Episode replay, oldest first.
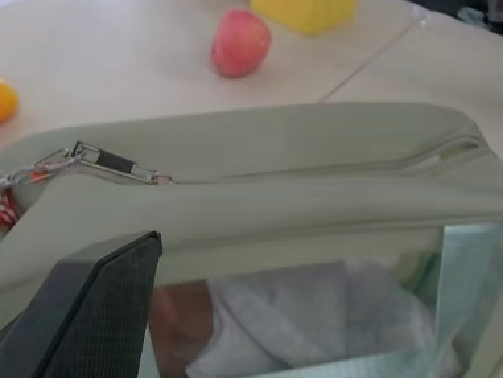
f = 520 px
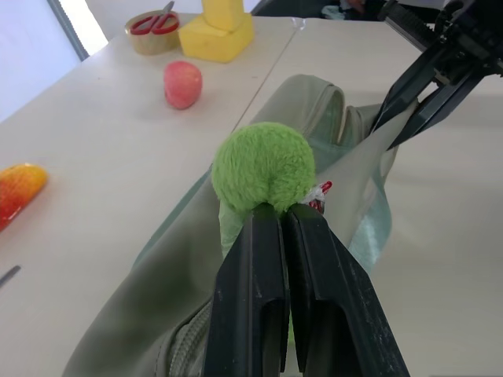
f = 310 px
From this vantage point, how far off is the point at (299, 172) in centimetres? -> Approx. 9 cm.
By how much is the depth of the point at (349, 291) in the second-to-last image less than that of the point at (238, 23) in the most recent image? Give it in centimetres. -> 27 cm.
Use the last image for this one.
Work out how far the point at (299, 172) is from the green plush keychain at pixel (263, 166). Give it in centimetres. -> Approx. 1 cm.
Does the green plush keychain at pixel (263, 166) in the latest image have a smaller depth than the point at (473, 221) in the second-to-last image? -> Yes.
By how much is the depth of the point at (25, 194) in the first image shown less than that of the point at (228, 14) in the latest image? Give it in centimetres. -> 28 cm.
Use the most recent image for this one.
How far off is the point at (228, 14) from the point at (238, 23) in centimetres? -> Approx. 3 cm.
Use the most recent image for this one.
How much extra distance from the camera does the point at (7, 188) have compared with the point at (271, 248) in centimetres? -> Approx. 28 cm.
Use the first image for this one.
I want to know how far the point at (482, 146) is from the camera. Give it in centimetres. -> Approx. 24 cm.
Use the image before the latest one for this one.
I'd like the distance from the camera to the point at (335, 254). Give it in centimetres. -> Approx. 20 cm.
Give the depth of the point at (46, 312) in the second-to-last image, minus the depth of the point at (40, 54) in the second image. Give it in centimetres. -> -68 cm.
